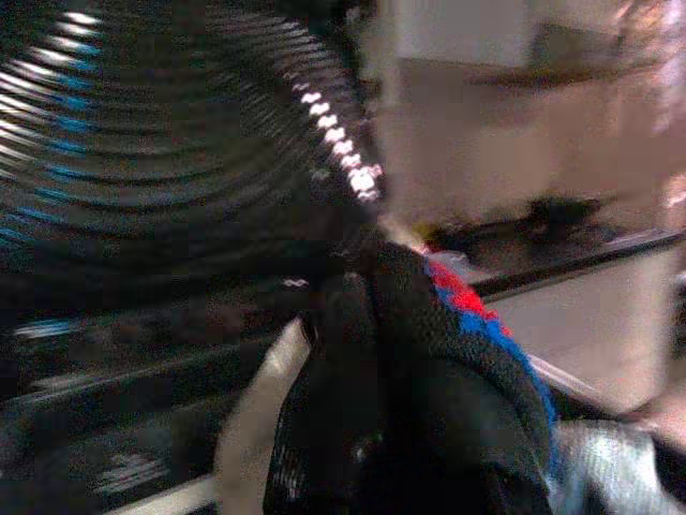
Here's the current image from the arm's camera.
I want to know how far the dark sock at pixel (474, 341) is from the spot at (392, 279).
Somewhere around 1.9 cm.
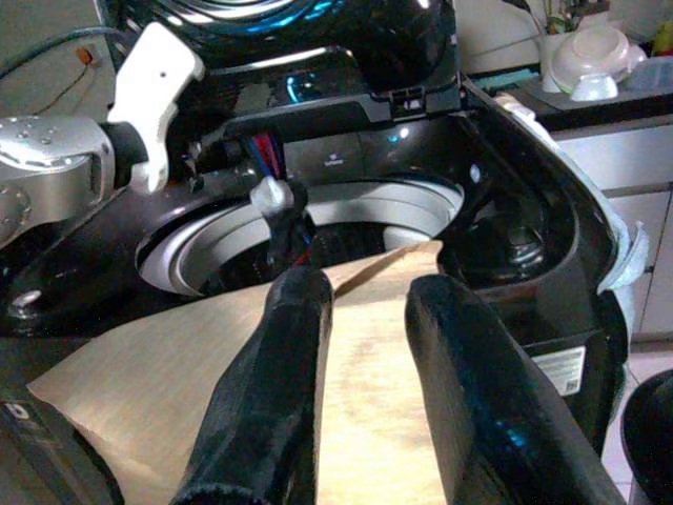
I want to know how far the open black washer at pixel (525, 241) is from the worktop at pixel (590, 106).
Somewhere around 67.6 cm.
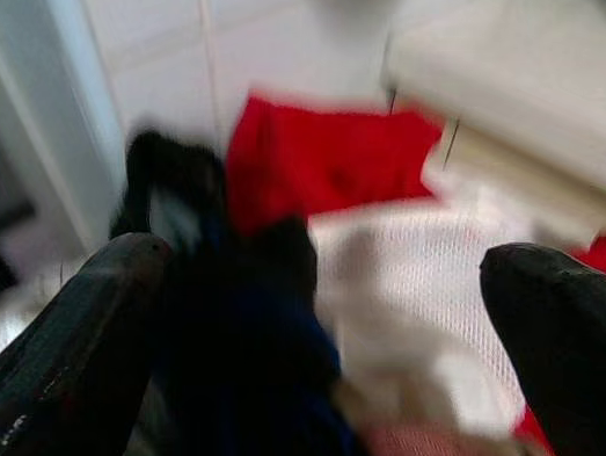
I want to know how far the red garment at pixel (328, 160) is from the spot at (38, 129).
Somewhere around 19.6 cm.
